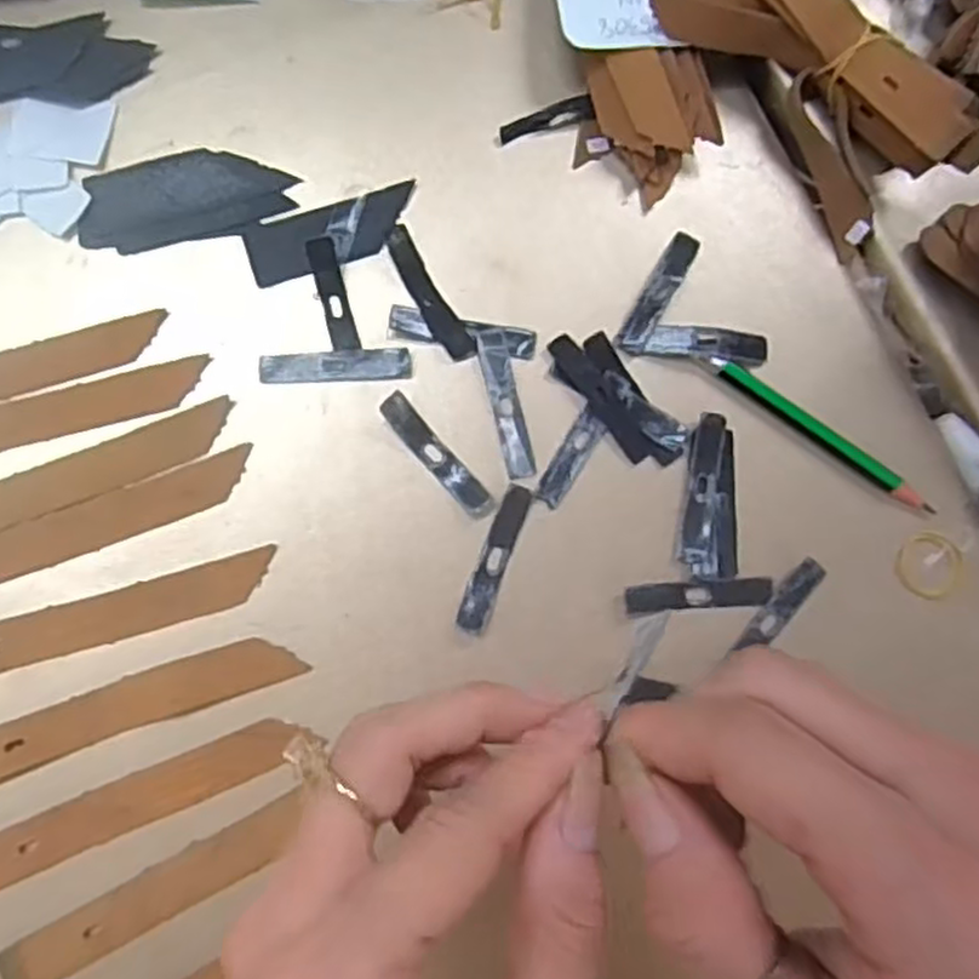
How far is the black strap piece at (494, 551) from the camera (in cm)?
30.2
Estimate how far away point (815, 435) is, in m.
0.31
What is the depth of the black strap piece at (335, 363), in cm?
31.0
